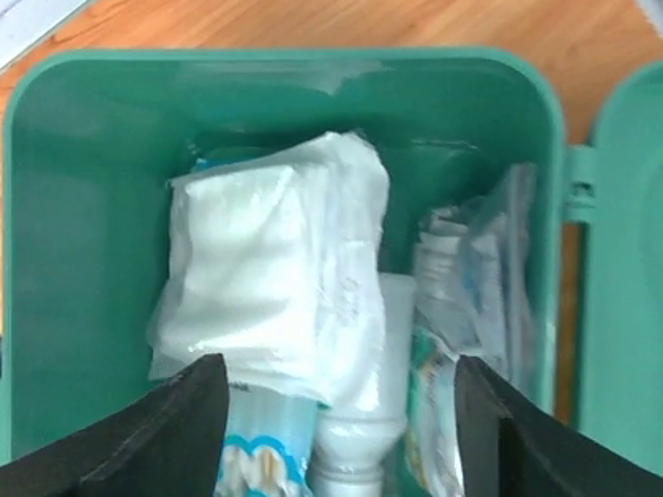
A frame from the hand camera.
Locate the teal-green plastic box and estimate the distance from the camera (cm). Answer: (98,131), 23.6 cm
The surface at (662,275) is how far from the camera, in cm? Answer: 19.5
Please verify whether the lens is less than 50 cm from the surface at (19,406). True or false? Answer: true
